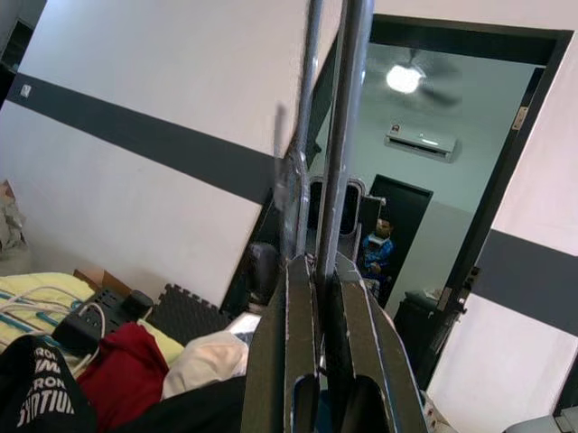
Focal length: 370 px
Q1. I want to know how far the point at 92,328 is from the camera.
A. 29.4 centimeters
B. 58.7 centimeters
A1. B

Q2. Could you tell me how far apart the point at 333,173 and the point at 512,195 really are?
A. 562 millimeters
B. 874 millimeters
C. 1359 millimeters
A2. C

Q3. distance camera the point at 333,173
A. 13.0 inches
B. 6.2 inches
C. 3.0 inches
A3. C

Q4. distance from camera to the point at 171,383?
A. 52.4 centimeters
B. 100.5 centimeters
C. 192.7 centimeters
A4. A

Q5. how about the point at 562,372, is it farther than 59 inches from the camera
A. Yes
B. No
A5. B

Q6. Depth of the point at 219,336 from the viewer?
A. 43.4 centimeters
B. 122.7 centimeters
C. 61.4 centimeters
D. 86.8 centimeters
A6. C

